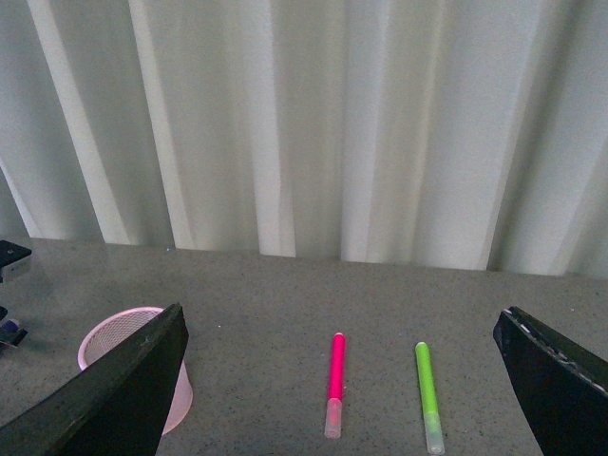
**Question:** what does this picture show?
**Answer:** a pink mesh cup lying on its side and two brightly coloured pens on a dark grey surface, with a pale curtain behind and dark gripper fingers at the edges.

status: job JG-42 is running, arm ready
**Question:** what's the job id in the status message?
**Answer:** JG-42

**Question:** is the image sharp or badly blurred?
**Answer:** fairly sharp

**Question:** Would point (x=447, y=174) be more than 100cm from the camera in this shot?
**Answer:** no

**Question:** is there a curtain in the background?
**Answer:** yes, there is

